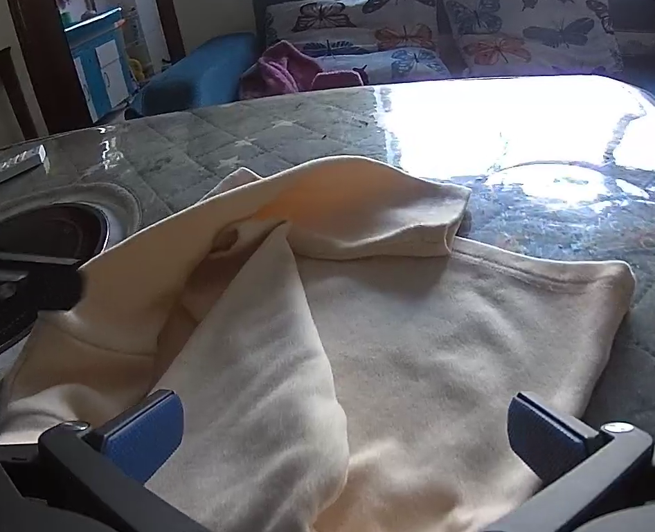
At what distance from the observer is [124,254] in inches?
9.31

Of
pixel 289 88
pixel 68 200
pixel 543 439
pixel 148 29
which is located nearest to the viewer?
pixel 543 439

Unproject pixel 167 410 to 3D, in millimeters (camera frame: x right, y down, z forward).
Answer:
(-40, 36, 121)

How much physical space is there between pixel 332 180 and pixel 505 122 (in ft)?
0.722

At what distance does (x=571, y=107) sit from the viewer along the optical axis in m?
0.450

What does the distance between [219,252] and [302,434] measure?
12.7cm

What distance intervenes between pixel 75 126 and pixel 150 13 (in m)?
2.113

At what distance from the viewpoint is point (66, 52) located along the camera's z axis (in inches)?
90.70

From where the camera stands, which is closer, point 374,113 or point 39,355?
point 39,355

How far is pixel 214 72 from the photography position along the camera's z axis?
1418mm

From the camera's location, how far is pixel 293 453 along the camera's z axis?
6.70 inches

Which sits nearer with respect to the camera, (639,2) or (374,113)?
(374,113)

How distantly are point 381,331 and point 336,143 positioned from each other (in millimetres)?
246

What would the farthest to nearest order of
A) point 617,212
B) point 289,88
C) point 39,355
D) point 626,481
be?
1. point 289,88
2. point 617,212
3. point 39,355
4. point 626,481

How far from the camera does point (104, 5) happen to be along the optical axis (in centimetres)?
369.3

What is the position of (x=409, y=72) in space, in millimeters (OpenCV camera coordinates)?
(257, -617, 1544)

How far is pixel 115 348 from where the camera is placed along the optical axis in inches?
8.83

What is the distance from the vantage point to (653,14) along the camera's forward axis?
1512 millimetres

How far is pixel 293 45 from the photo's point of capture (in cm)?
167.5

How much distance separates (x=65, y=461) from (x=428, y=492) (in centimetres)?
13.5

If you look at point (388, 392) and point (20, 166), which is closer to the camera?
point (388, 392)

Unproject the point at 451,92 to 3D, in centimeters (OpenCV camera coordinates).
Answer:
(13.2, -18.6, 51.9)

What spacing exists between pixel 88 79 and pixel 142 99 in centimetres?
196.9
